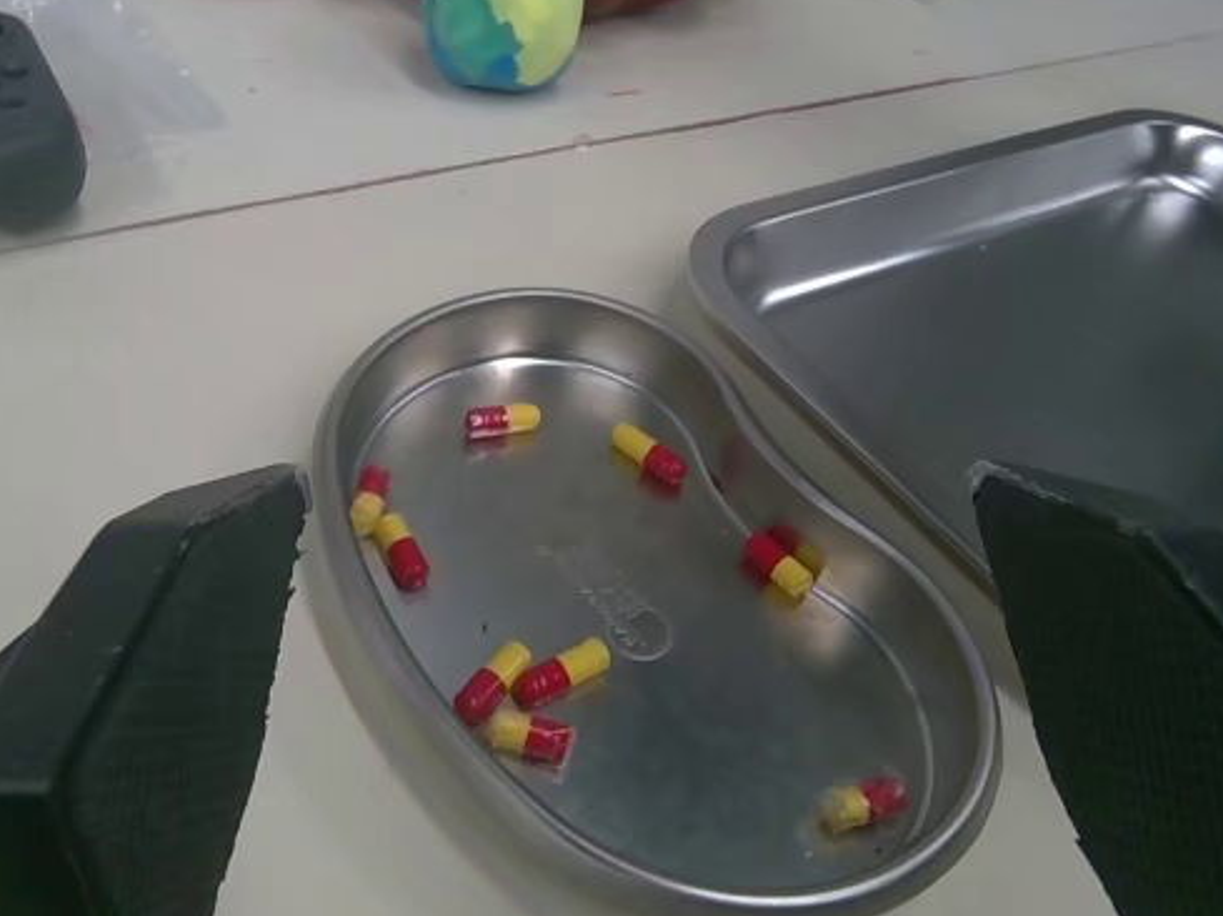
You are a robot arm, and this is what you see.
- how long is the thing, the shiny steel tray at pixel <739, 704>
No need to be exact.
- roughly 0.16 m
